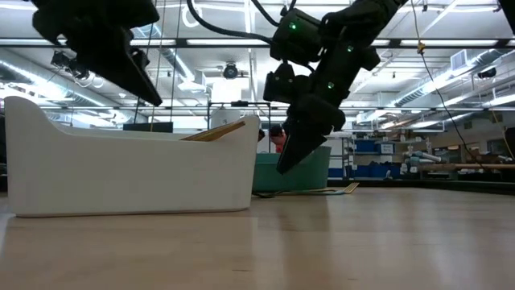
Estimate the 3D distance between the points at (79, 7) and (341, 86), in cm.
30.7
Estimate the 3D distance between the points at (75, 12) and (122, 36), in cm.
5.6
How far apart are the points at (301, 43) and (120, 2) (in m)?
0.230
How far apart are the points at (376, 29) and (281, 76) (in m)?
0.152
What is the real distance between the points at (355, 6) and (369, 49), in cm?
6.1
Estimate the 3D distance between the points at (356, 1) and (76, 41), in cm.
35.8
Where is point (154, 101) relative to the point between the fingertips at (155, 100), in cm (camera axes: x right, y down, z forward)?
-0.8, -0.2, 1.5
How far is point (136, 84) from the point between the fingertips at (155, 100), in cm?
3.3
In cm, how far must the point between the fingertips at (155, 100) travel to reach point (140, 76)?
3.6
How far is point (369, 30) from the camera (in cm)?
36.9
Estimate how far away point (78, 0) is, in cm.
22.5
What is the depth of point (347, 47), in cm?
36.4
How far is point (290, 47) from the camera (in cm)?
37.9
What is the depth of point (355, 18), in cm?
35.8
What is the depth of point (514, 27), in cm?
40.4
